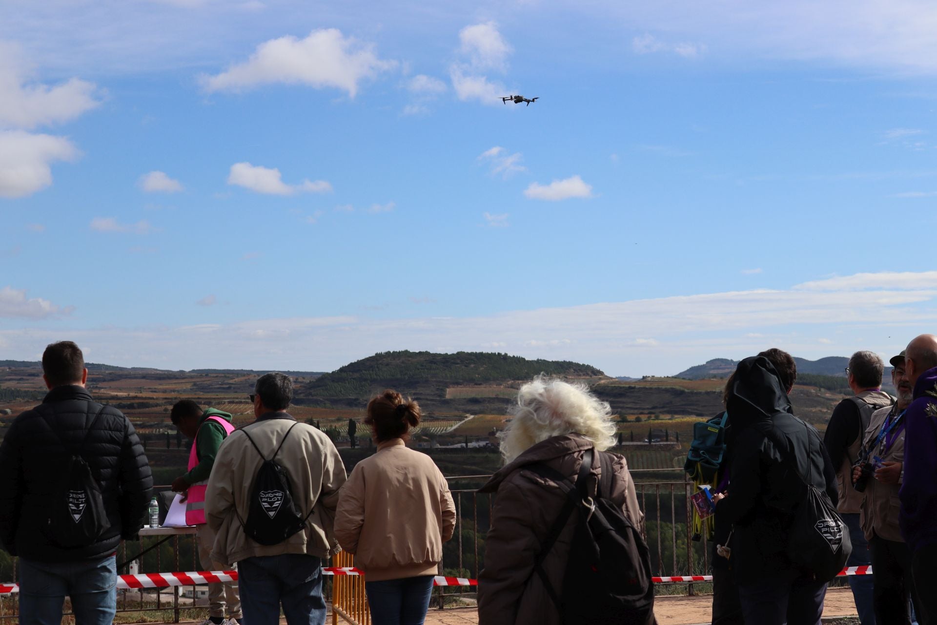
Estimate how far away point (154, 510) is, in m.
7.135
